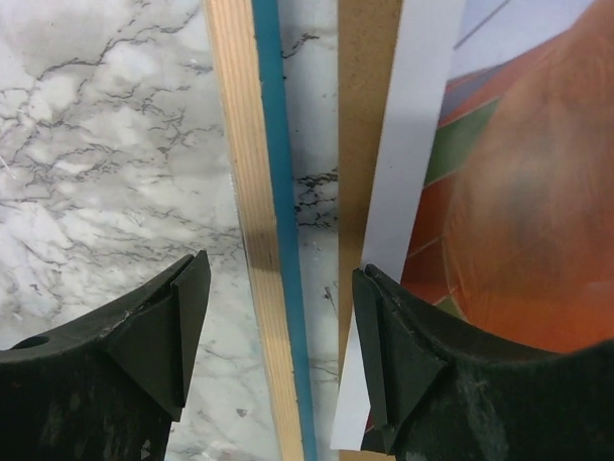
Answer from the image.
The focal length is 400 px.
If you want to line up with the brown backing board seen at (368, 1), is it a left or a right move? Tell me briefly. My answer: right.
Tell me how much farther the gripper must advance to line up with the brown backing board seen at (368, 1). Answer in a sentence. It's 4.0 cm.
